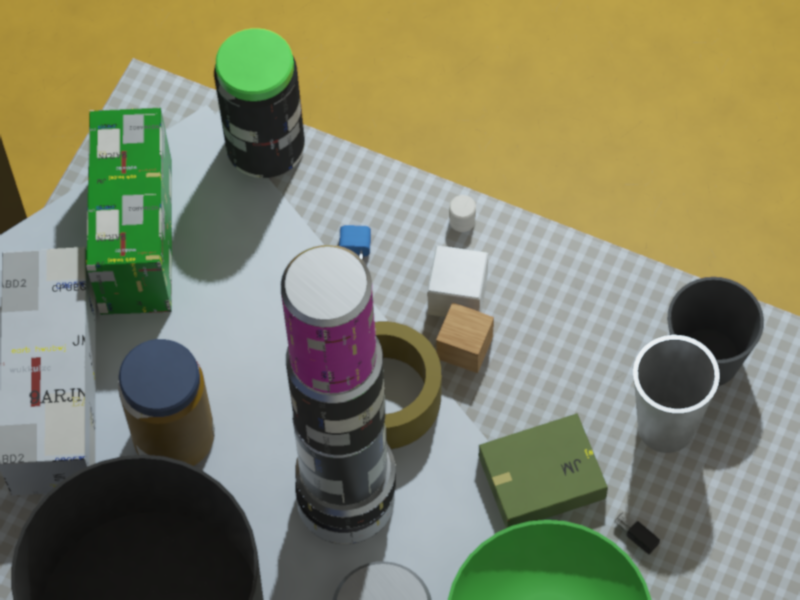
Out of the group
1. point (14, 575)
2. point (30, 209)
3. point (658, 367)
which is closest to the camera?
point (14, 575)

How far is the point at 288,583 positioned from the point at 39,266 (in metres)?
0.356

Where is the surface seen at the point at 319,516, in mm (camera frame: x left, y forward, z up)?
(68, 2042, -182)

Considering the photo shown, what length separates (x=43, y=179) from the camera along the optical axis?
305.6 centimetres

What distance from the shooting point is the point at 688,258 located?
117.59 inches

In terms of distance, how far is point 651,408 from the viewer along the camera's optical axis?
2029 millimetres

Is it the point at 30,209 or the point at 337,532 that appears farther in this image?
the point at 30,209

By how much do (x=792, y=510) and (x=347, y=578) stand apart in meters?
0.390

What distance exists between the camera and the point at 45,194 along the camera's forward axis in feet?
9.994

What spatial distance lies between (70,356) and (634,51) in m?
1.240

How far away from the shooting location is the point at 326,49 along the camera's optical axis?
10.286 ft

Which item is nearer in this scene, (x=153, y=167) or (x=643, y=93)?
(x=153, y=167)

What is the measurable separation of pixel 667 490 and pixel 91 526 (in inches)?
19.59

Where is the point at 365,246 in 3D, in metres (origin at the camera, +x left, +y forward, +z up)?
(0.031, 2.195, 0.048)

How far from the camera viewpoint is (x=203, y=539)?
2086 mm

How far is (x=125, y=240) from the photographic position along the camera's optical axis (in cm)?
211.5

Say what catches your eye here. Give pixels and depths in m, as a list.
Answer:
- jar (166, 401): 2.009 m
- plug (356, 239): 2.198 m

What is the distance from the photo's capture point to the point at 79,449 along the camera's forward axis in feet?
6.742
